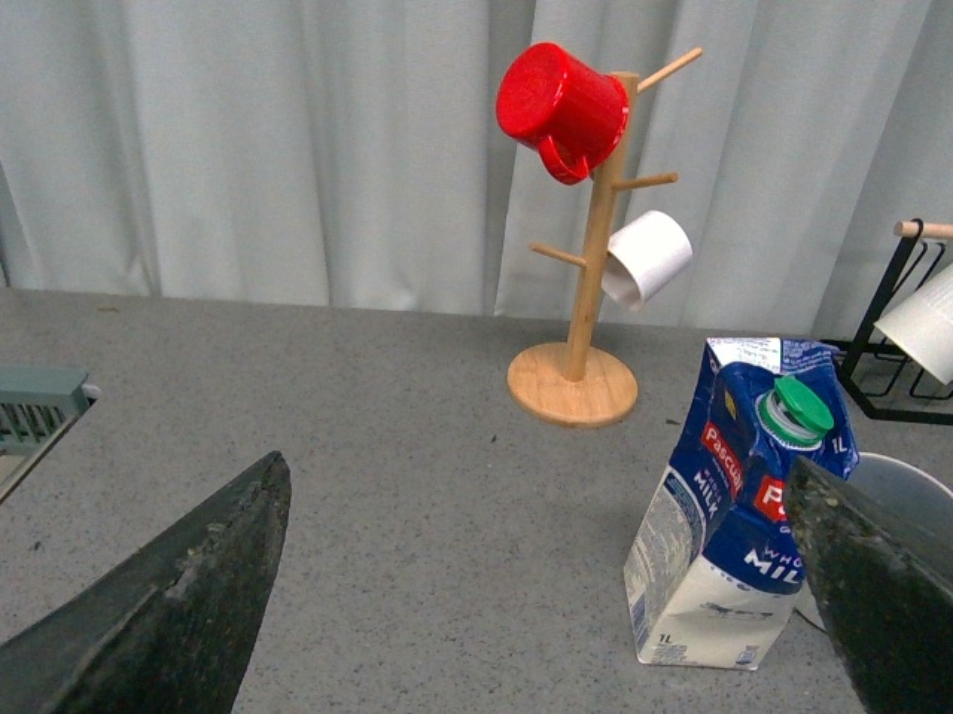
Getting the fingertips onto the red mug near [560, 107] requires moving 0.04 meters to the right, 0.02 meters up and 0.34 meters forward.
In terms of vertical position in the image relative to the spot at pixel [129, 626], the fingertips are further up.
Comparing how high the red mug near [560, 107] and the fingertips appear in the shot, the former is higher.
